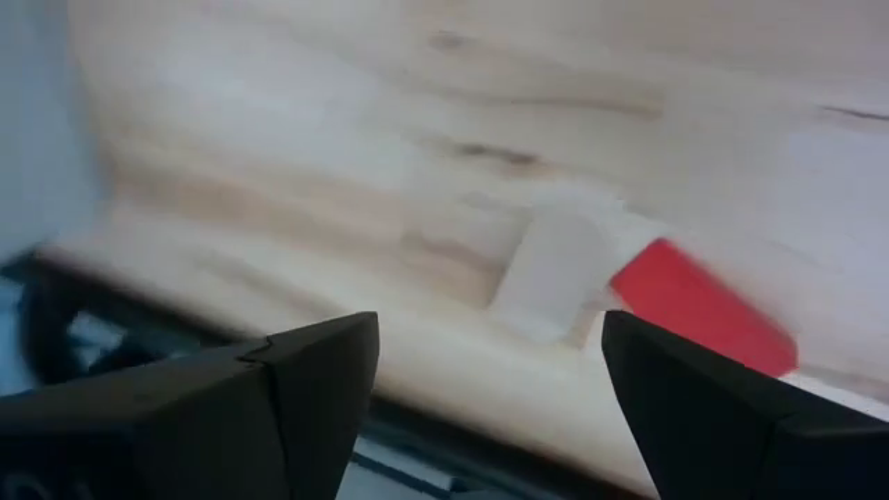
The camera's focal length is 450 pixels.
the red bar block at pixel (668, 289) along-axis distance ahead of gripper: 5 centimetres
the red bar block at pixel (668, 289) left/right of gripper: right
